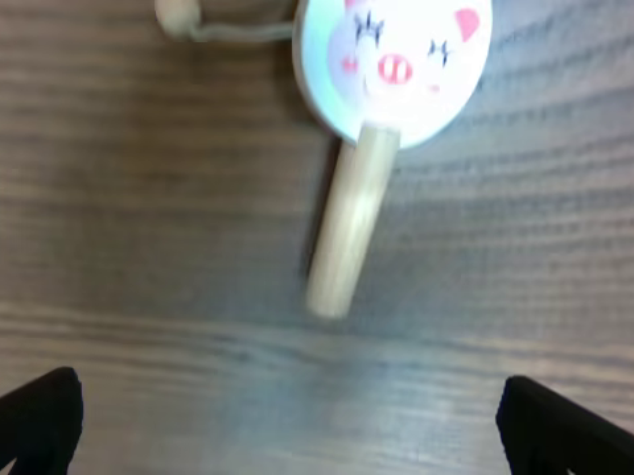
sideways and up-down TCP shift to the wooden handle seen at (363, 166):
Right 2.0 centimetres, then up 3.8 centimetres.
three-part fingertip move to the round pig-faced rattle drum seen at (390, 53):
Right 2.5 centimetres, then up 6.7 centimetres, then forward 4.7 centimetres.
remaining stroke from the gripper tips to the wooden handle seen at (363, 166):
4.3 centimetres.
